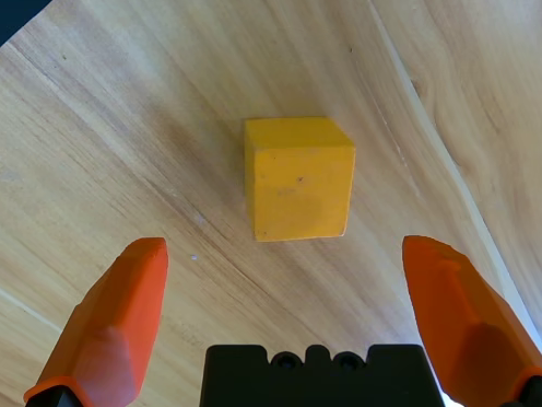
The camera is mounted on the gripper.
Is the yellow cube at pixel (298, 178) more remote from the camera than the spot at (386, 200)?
No.
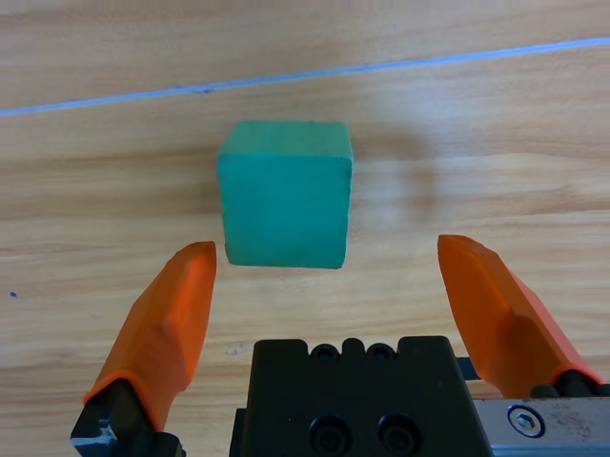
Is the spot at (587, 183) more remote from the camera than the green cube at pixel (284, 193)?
Yes.
